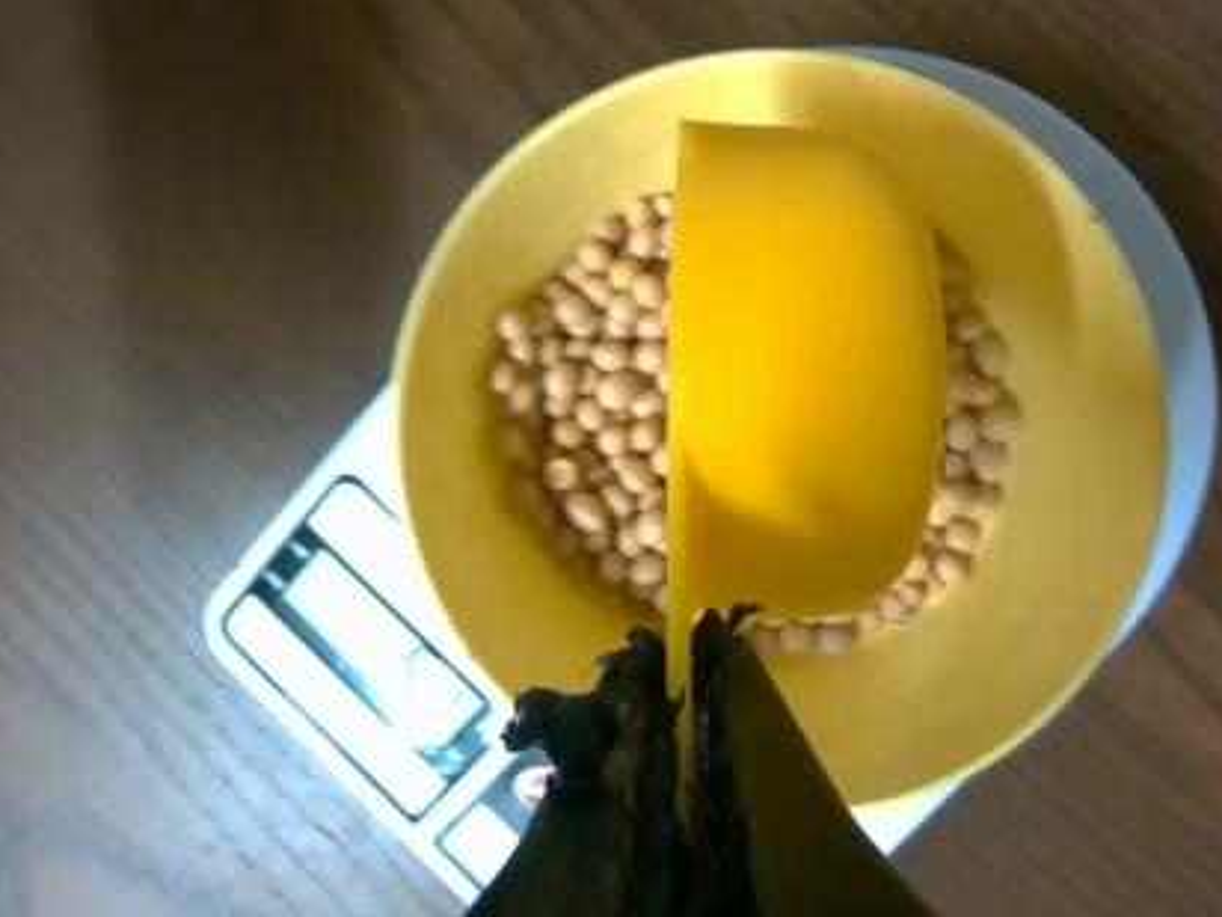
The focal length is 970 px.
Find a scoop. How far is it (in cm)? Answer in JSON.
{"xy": [802, 283], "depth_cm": 10.0}
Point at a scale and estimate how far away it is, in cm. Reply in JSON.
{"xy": [327, 630], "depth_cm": 22.5}
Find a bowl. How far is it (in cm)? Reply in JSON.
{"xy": [915, 707], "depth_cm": 16.3}
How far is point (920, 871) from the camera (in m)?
0.229
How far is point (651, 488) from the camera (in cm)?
18.4
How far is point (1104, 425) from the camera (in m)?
0.153
